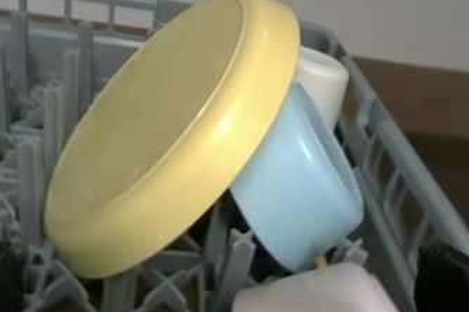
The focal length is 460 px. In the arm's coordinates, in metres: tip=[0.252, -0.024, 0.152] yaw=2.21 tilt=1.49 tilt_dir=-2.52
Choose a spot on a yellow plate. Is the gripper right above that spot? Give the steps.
Yellow plate: pixel (167, 134)
Spot straight below the gripper: below the picture
Offset right in the picture ≈ -0.013 m
Offset up in the picture ≈ 0.097 m
Picture right, in the arm's axes = (cos(yaw), sin(yaw)) = (cos(2.21), sin(2.21)) = (-0.597, 0.803)
Picture up, in the arm's axes = (-sin(yaw), cos(yaw)) = (-0.803, -0.597)
Move = offset right · picture right + offset up · picture up = -0.013 · (-0.597, 0.803) + 0.097 · (-0.803, -0.597) = (-0.070, -0.068) m
New position = tip + move = (0.252, -0.024) + (-0.070, -0.068) = (0.182, -0.092) m
Distance to move = √((-0.070)² + (-0.068)²) = 0.098 m
Lined up (within 0.02 m)? 0.098 ≥ 0.02, so no
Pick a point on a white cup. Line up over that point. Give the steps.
White cup: pixel (321, 74)
Spot straight below the gripper: below the picture
Offset right in the picture ≈ 0.092 m
Offset up in the picture ≈ 0.237 m
Picture right, in the arm's axes = (cos(yaw), sin(yaw)) = (cos(2.21), sin(2.21)) = (-0.597, 0.803)
Picture up, in the arm's axes = (-sin(yaw), cos(yaw)) = (-0.803, -0.597)
Move = offset right · picture right + offset up · picture up = 0.092 · (-0.597, 0.803) + 0.237 · (-0.803, -0.597) = (-0.245, -0.068) m
New position = tip + move = (0.252, -0.024) + (-0.245, -0.068) = (0.007, -0.092) m
Distance to move = √((-0.245)² + (-0.068)²) = 0.254 m
Lined up to begin with (within 0.02 m)? 0.254 ≥ 0.02, so no
